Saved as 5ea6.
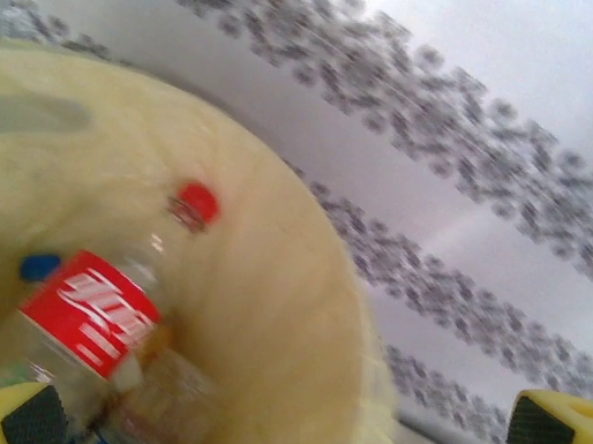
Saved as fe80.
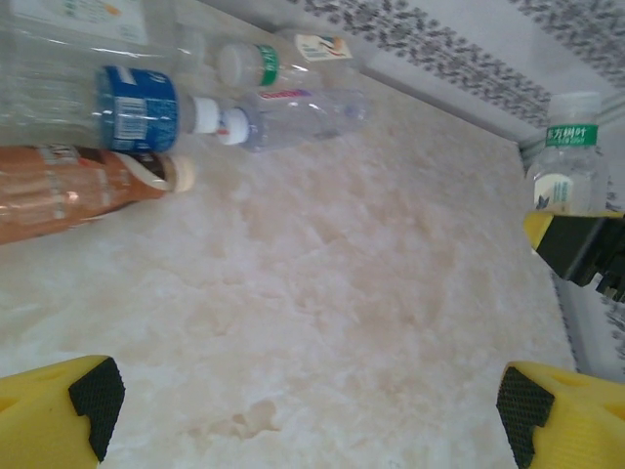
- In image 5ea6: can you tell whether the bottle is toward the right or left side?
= left
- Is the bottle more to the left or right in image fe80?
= left
